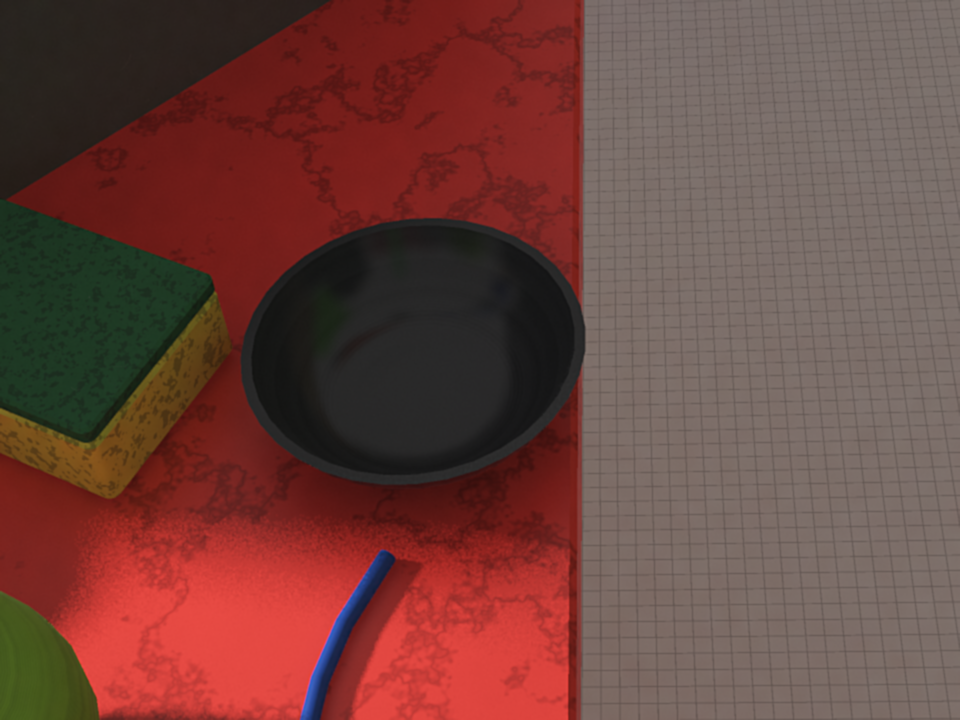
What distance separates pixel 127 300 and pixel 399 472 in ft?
0.298

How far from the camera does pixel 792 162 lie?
160.7 centimetres

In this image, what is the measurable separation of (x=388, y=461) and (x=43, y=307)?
0.106 m

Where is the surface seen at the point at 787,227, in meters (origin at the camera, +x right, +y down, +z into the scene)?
(0.266, -0.115, 1.558)

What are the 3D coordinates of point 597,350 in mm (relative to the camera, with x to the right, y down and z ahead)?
(97, -8, 1488)

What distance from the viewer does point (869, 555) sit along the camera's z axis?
1.339 m

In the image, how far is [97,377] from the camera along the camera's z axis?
1.593 feet

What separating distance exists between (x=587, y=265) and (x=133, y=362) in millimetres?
1081

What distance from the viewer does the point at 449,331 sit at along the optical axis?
52.3cm

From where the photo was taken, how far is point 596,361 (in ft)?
4.858

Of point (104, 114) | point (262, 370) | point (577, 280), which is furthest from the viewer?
point (104, 114)

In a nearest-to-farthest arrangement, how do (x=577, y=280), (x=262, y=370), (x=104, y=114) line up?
(x=262, y=370) < (x=577, y=280) < (x=104, y=114)

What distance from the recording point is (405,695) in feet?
1.485

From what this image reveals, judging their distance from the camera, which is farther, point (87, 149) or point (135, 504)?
point (87, 149)

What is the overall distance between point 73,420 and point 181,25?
0.556 feet

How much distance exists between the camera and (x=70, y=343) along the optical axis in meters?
0.494

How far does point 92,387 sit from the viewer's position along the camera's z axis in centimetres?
48.3

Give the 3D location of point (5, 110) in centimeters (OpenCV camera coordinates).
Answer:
(-14.8, -7.8, 56.0)

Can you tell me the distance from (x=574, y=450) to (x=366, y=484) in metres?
0.064

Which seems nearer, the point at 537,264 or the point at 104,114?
the point at 537,264

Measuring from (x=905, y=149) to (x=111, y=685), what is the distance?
1267 millimetres

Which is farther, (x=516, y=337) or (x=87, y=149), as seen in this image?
(x=87, y=149)

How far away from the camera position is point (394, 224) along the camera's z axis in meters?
0.522
